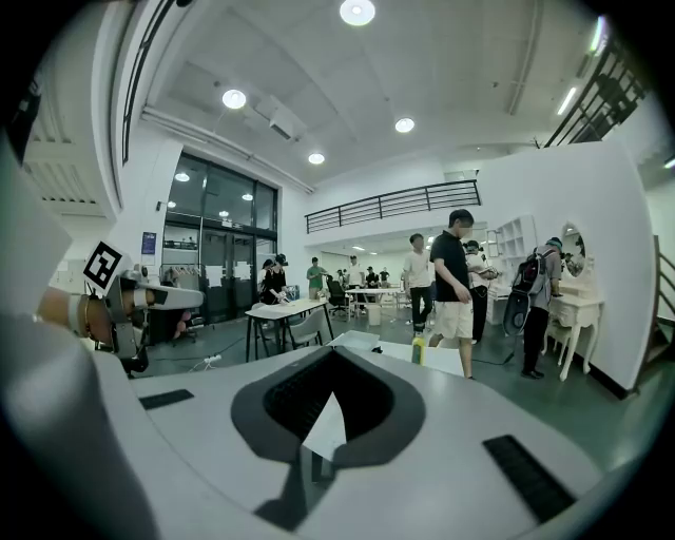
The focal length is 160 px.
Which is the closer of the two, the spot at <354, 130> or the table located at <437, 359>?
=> The table located at <437, 359>
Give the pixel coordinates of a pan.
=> I can't answer that: there isn't a pan in the photo.
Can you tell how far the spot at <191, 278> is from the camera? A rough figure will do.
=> 11ft
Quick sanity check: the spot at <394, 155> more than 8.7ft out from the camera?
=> Yep
